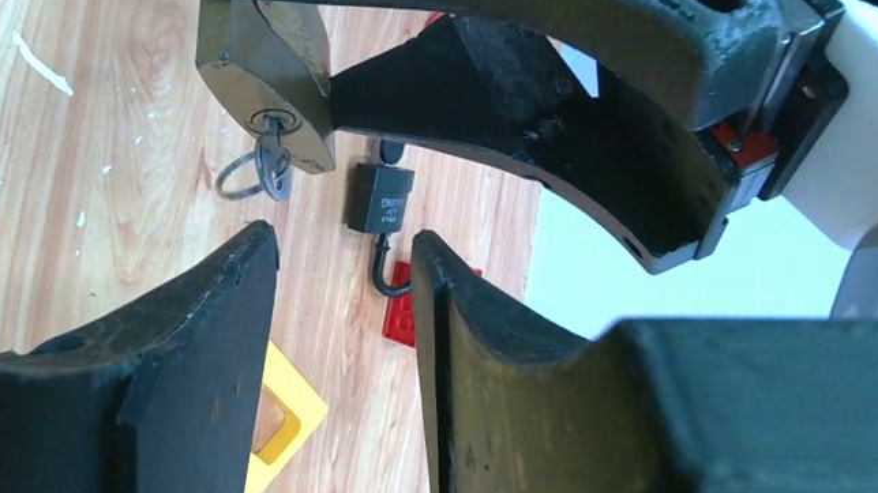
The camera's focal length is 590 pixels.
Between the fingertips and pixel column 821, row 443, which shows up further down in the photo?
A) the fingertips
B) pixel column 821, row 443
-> B
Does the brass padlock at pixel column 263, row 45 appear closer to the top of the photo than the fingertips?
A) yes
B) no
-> A
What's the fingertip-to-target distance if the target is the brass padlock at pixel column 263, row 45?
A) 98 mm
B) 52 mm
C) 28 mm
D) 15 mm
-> B
